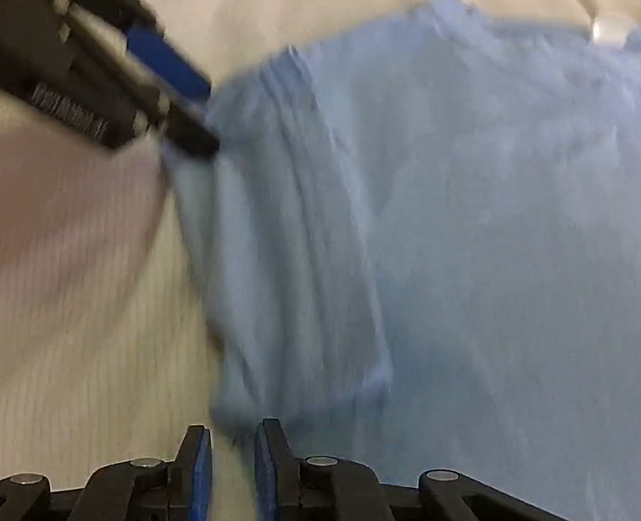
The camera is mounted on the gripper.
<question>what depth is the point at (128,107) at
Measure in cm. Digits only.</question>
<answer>21</answer>
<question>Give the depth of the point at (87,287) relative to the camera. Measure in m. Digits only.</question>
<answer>0.21</answer>
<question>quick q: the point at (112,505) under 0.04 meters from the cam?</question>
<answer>nope</answer>
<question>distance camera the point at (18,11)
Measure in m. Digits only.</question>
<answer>0.16</answer>
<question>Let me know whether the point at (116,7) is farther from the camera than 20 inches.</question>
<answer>nope</answer>
